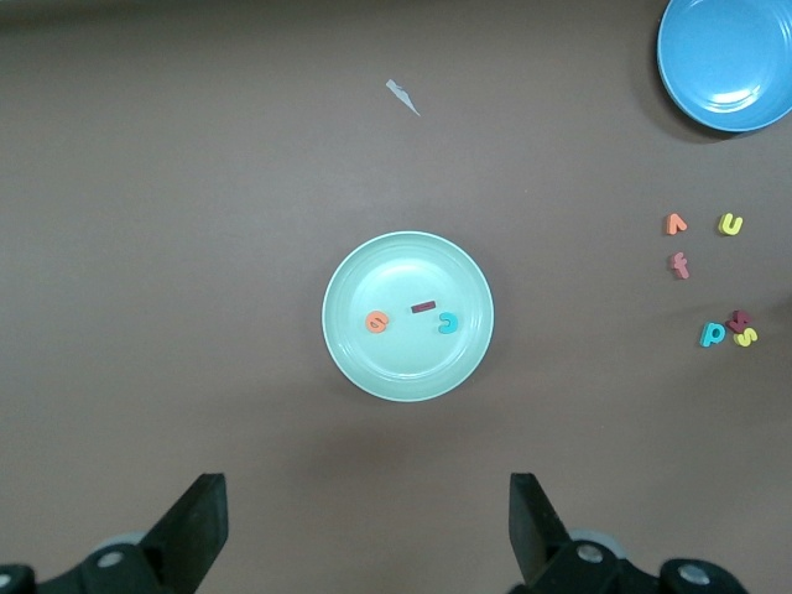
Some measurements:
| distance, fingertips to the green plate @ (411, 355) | 41.2 centimetres. |
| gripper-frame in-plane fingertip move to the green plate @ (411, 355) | 2.3 centimetres to the right and 3.8 centimetres down. |
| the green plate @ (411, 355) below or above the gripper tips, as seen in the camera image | Above. |
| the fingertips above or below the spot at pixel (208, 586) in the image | Above. |
